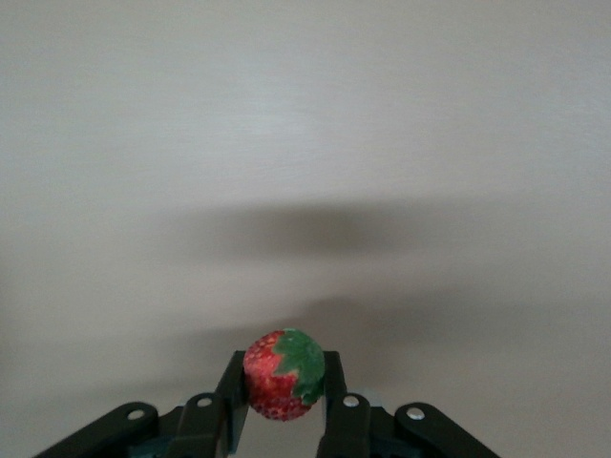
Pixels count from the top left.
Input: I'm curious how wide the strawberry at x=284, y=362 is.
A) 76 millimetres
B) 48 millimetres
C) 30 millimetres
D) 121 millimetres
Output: C
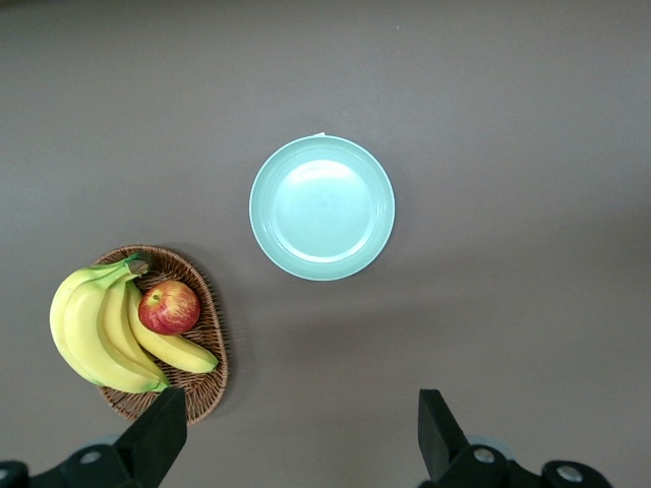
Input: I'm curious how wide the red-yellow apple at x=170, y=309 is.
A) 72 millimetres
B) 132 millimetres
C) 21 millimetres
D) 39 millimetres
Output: A
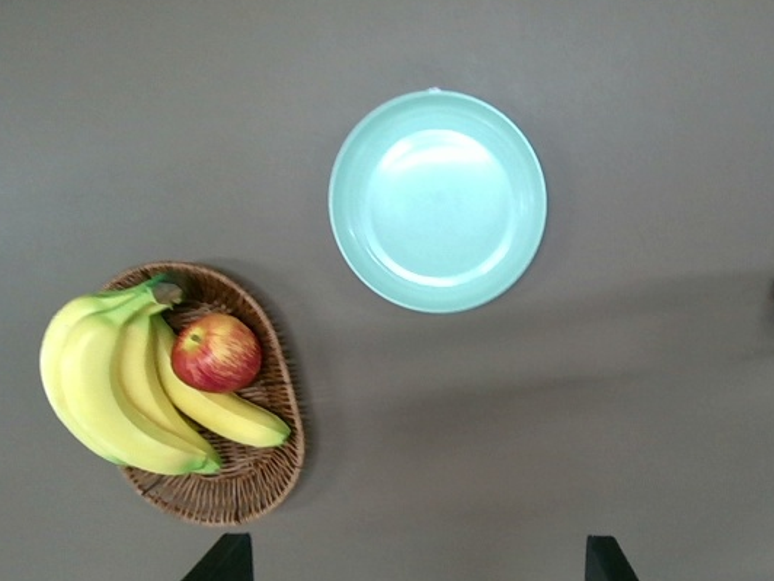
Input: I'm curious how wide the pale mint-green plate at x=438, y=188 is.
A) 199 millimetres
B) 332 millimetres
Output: A
